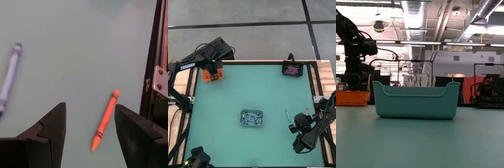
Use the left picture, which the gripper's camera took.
### how far to the orange-red crayon at (104, 121) from the fingertips
I need it in inches.
Measured from the fingertips, the orange-red crayon at (104, 121) is 3.3 inches away.

### Which way is the grey-blue crayon at (9, 81) from the gripper, left or right?
To grasp the grey-blue crayon at (9, 81), the jaws have to slide left.

### Would a 0.9 inches advance of the TCP along its approach vector fall short of the grey-blue crayon at (9, 81)? Answer yes or no.
Yes.

